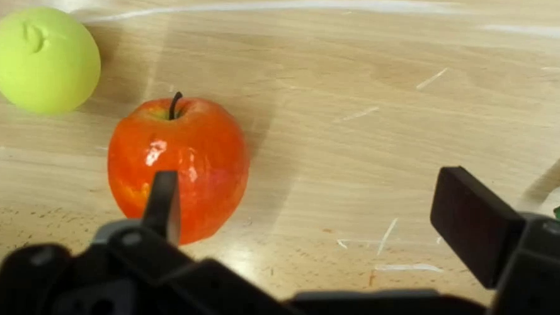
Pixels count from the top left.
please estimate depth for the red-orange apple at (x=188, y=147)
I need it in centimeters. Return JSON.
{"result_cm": 22.5}

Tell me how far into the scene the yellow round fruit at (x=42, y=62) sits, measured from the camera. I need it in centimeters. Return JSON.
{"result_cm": 23.3}

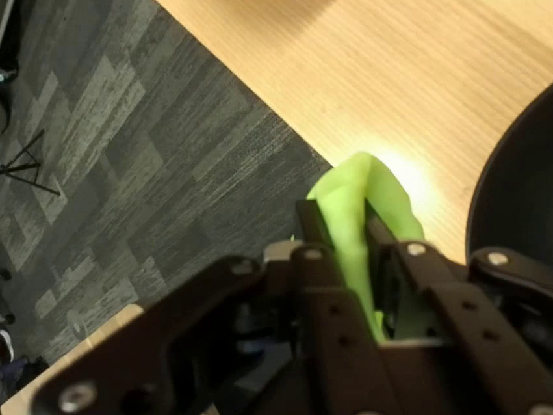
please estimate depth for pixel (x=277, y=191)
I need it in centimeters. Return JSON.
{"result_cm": 147.0}

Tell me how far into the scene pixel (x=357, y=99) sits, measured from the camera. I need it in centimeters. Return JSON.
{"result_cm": 29.3}

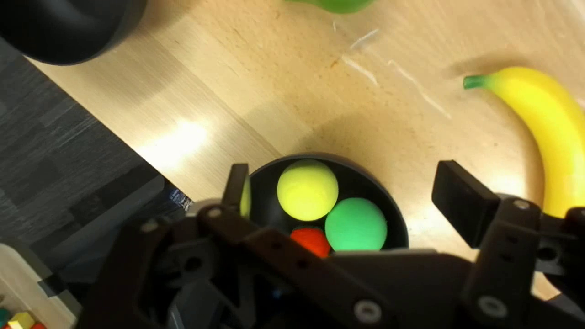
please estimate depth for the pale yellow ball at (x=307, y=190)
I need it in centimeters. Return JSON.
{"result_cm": 30.0}

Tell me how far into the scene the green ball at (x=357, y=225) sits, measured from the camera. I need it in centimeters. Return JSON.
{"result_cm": 31.2}

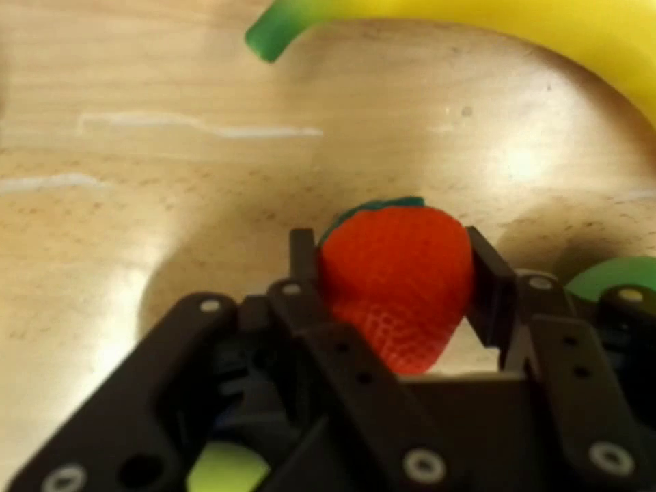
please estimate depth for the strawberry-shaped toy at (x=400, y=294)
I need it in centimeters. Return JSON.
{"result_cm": 14.3}

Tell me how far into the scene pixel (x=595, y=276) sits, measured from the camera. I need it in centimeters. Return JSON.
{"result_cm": 17.9}

